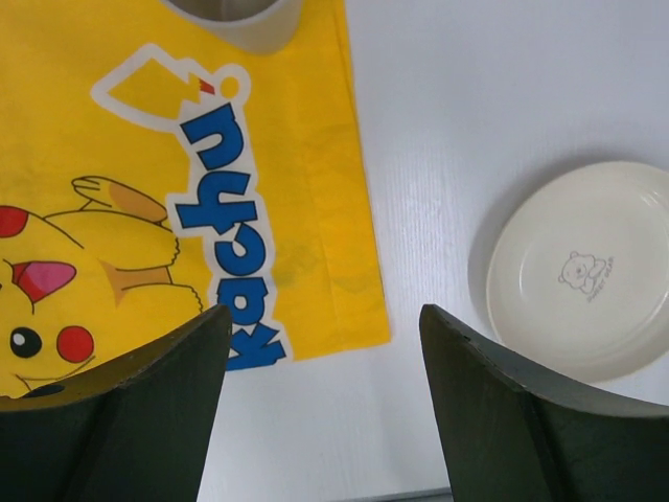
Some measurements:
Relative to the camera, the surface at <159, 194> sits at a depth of 338 millimetres.
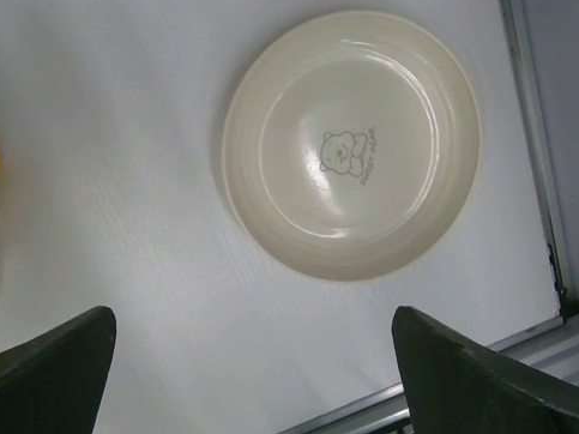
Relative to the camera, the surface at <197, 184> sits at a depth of 360 millimetres.
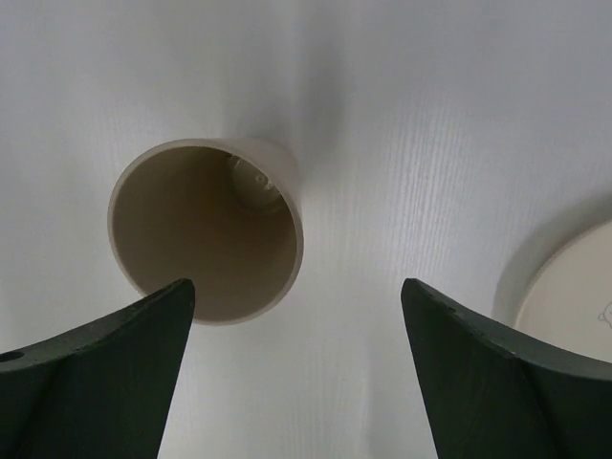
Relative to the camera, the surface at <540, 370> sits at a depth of 64 millimetres.
